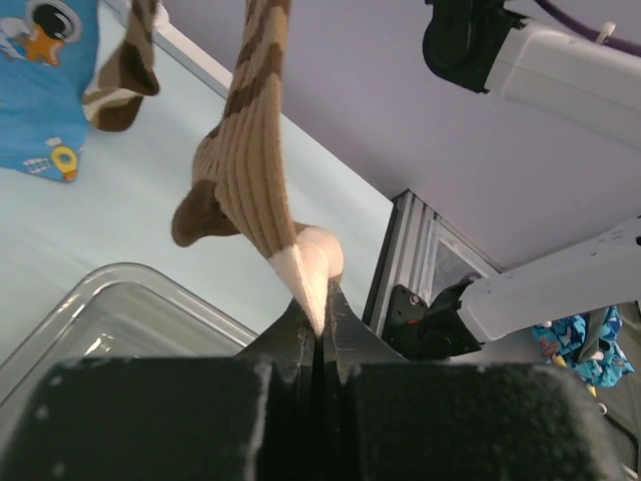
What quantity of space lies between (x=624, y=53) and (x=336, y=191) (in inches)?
16.34

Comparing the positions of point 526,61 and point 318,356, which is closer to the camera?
point 318,356

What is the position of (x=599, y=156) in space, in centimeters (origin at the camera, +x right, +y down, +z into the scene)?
(41.5, -13.1, 58.4)

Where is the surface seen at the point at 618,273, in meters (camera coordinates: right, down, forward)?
(0.252, 0.025, 0.331)

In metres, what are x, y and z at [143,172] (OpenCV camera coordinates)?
(-0.212, -0.083, 0.458)

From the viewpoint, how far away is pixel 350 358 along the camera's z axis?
0.251 feet

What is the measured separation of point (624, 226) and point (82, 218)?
0.511 metres

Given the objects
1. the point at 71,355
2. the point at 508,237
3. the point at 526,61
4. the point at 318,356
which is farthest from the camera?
the point at 508,237

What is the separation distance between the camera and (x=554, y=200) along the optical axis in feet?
2.190

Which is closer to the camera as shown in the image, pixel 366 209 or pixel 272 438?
pixel 272 438

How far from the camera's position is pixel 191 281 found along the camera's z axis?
1.444ft

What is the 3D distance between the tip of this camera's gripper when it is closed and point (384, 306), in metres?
0.455

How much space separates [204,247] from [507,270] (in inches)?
25.27

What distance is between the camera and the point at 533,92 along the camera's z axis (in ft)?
0.980

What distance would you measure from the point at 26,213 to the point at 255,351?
1.317ft

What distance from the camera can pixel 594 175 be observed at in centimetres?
61.0

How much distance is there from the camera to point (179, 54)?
54.7 cm

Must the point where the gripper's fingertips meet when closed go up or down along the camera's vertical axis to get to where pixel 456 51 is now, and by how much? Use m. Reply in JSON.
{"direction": "up", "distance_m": 0.168}

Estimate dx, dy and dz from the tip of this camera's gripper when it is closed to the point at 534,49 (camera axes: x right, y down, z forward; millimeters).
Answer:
(154, -158, 130)

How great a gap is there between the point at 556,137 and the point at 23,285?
69.1 centimetres

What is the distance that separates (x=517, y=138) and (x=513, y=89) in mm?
339

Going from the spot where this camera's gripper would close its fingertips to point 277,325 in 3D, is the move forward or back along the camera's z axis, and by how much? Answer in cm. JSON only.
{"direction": "back", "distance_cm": 5.1}

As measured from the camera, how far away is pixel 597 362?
0.759m

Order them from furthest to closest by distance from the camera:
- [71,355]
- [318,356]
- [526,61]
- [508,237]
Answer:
1. [508,237]
2. [71,355]
3. [526,61]
4. [318,356]

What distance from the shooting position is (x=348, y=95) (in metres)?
0.641

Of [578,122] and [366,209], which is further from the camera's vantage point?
[366,209]

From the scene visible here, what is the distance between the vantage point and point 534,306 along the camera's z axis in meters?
0.399
